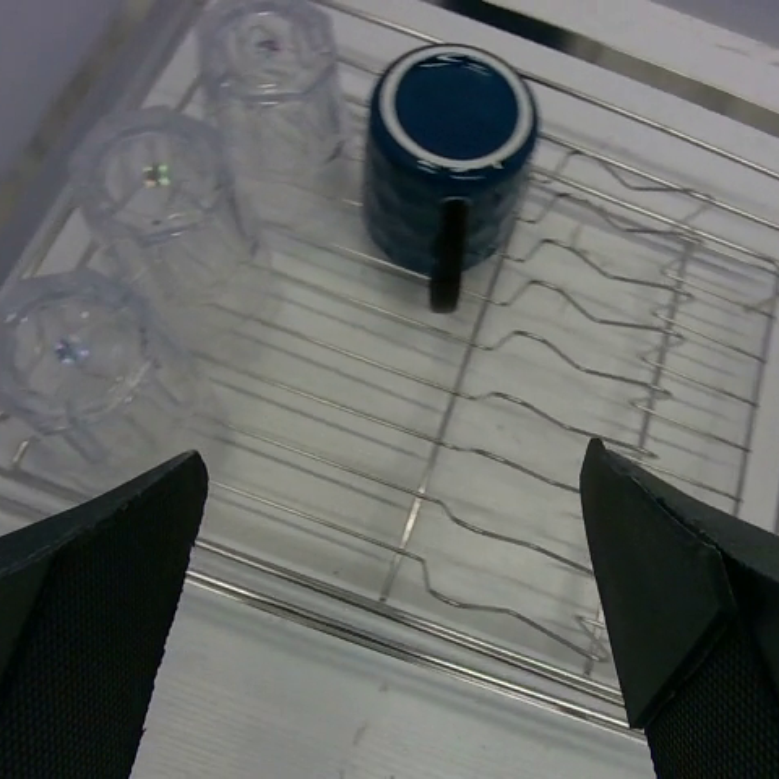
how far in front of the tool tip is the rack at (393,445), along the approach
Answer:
About 5.4 inches.
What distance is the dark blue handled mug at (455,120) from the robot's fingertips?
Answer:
About 8.2 inches.
